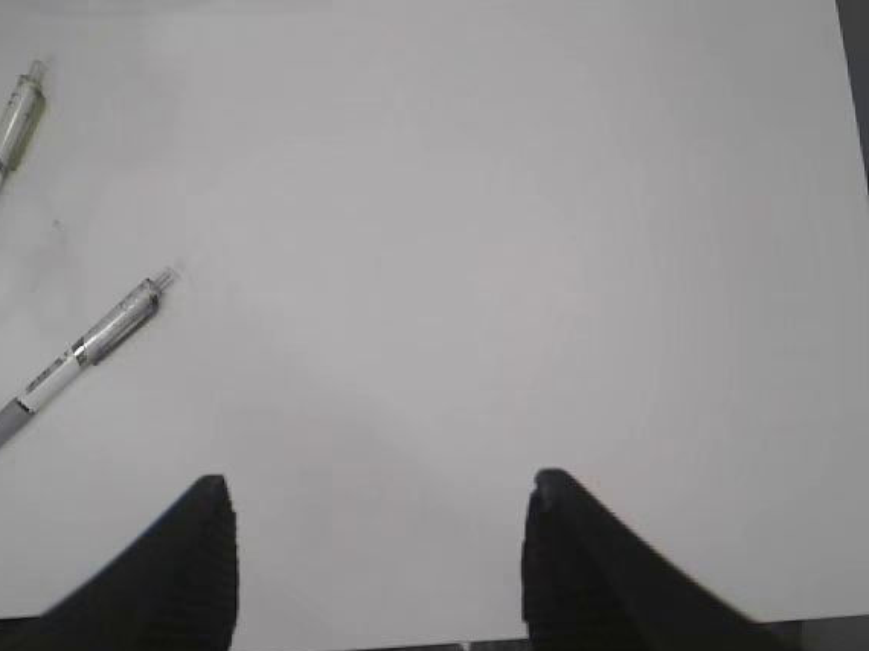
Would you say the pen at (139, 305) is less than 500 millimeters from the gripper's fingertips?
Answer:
yes
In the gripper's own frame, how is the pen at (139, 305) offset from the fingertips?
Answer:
114 millimeters left, 68 millimeters down, 251 millimeters forward
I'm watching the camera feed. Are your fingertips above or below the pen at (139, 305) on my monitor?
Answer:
below
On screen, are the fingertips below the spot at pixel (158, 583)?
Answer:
no
